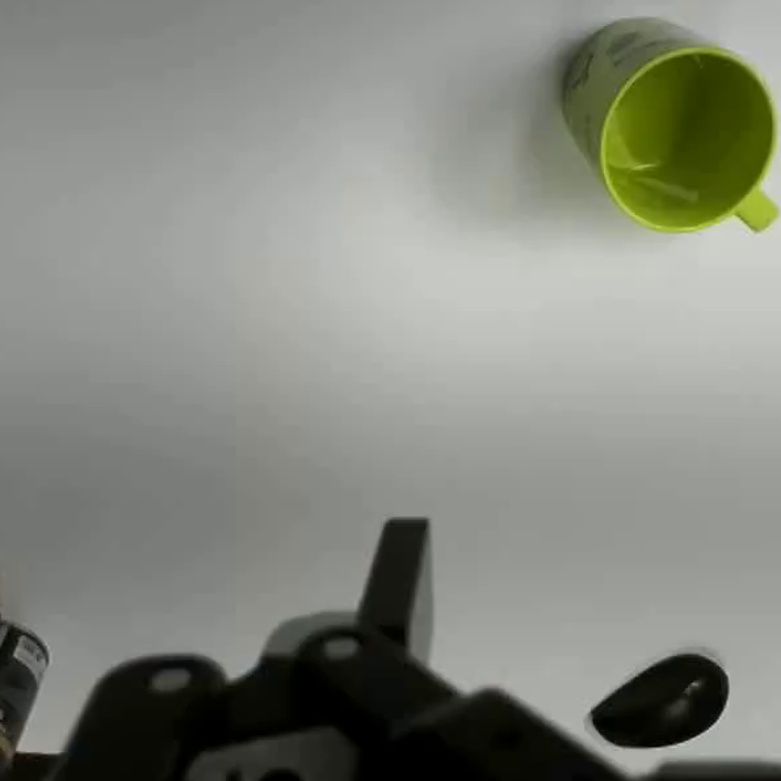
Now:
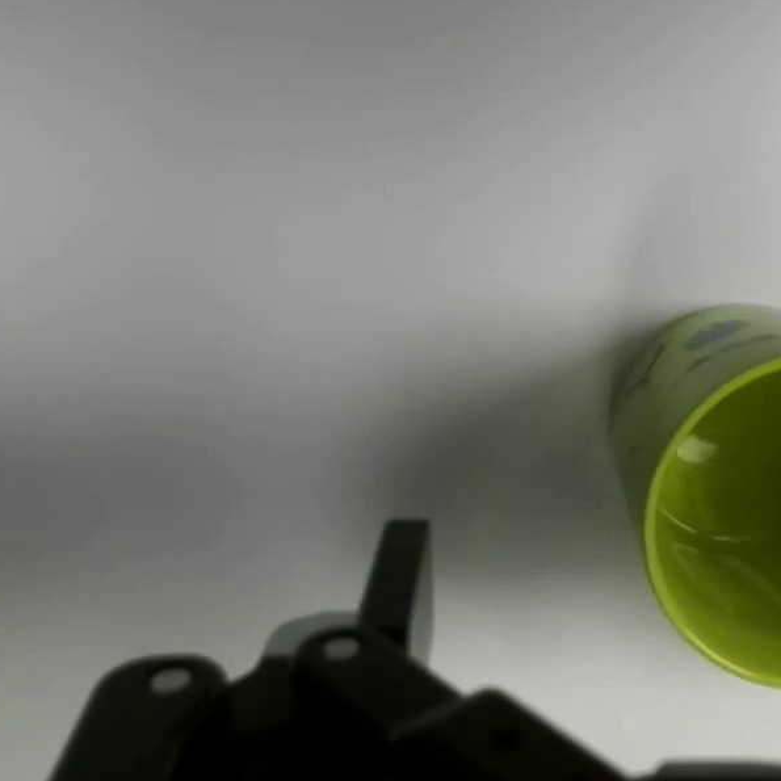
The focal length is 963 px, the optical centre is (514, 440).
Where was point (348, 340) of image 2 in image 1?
[400, 75]
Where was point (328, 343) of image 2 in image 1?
[388, 79]
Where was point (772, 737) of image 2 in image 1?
[678, 288]
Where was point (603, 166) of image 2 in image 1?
out of view
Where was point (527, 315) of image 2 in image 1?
[507, 43]
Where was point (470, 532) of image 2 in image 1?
[488, 188]
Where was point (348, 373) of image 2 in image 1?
[402, 97]
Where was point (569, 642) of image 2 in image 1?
[554, 248]
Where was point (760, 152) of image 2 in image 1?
out of view
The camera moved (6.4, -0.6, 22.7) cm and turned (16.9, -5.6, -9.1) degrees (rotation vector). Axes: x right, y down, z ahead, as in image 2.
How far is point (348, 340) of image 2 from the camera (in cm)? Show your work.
In image 1: (400, 75)
Lens distortion: small
With the camera's turn undone = (400, 75) rotated by (-16.9, 5.6, 9.1) degrees = (533, 370)
Shift in x = 533 - 348 = 185 px
Pixels from centre = 533 - 514 = 19 px
Depth = (focal length · move right - pixels from centre · move ahead) / shift = (963 · 6.4 - 19 · 22.7) / 185 = (6163.2 - 431.3) / 185 = 5731.9 / 185 = 31.0 cm
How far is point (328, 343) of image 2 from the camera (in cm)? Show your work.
In image 1: (388, 79)
Lens distortion: small
With the camera's turn undone = (388, 79) rotated by (-16.9, 5.6, 9.1) degrees = (521, 372)
Shift in x = 521 - 328 = 193 px
Pixels from centre = 521 - 514 = 7 px
Depth = (focal length · move right - pixels from centre · move ahead) / shift = (963 · 6.4 - 7 · 22.7) / 193 = (6163.2 - 158.9) / 193 = 6004.3 / 193 = 31.1 cm
